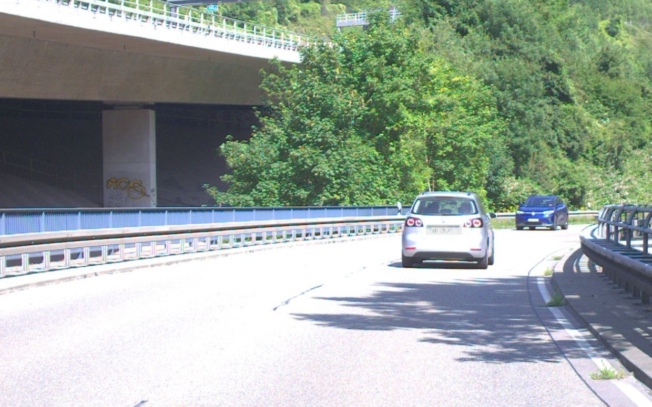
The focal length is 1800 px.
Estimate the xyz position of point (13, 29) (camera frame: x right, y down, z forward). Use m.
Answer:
(-11.26, -6.24, 65.22)

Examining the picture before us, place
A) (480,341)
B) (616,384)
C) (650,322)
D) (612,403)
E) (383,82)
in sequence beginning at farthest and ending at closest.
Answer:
1. (383,82)
2. (650,322)
3. (480,341)
4. (616,384)
5. (612,403)

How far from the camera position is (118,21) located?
222ft

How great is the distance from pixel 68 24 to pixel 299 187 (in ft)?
35.5

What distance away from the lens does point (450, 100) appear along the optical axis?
77.2m

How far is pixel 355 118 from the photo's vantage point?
6872cm

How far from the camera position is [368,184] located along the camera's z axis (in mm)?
72866

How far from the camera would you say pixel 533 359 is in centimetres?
1669

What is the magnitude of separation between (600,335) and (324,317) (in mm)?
3645

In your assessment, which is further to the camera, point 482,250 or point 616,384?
point 482,250

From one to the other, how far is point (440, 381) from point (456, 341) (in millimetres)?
4077

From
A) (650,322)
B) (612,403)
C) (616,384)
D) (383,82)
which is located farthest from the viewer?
(383,82)

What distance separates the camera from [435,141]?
76.5 metres

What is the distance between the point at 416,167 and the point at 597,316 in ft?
190

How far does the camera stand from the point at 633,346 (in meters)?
17.3

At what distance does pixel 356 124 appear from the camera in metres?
68.6

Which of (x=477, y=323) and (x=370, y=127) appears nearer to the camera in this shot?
(x=477, y=323)

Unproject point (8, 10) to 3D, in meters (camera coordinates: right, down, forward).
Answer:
(-9.63, -5.82, 54.80)

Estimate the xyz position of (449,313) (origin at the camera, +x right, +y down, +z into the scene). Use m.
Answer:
(1.56, 1.39, 22.83)

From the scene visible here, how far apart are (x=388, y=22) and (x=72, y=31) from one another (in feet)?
50.5

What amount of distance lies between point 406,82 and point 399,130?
207cm

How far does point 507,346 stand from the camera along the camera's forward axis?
18.0m
